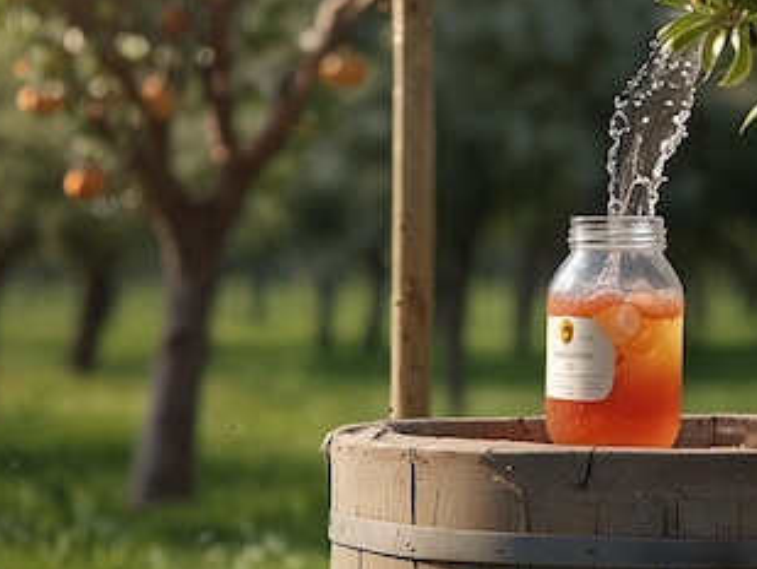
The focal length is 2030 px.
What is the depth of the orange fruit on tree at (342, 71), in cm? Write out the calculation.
Edges: (317, 68), (368, 68)
Real size ≈ 23.0 cm
Size in pixels = 368 - 317 = 51 px
Depth = focal length · real size / size in pixels = 2030 · 23.0 / 51 = 915.5 cm
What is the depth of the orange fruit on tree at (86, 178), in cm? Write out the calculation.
Edges: (62, 180), (106, 180)
Real size ≈ 20.7 cm
Size in pixels = 106 - 62 = 44 px
Depth = focal length · real size / size in pixels = 2030 · 20.7 / 44 = 955.0 cm
